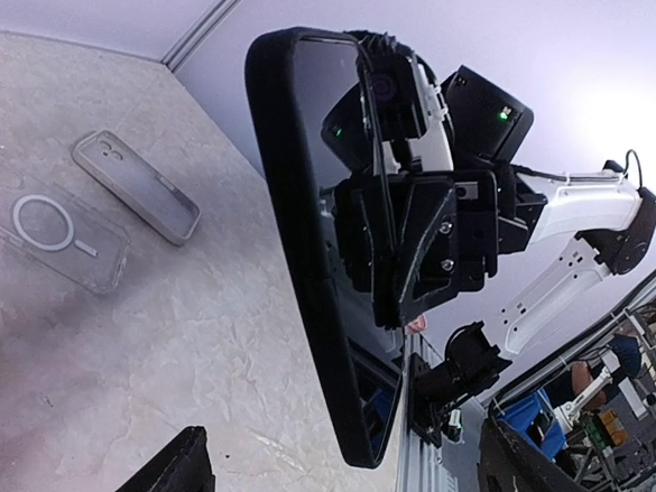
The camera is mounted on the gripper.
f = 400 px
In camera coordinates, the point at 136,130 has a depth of 17.6in.
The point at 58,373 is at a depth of 7.6in.
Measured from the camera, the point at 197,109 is 25.8in away.
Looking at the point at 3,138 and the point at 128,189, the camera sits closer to the point at 3,138.
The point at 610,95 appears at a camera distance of 23.1in.
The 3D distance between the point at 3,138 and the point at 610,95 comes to 35.7in.
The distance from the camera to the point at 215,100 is 29.5in.
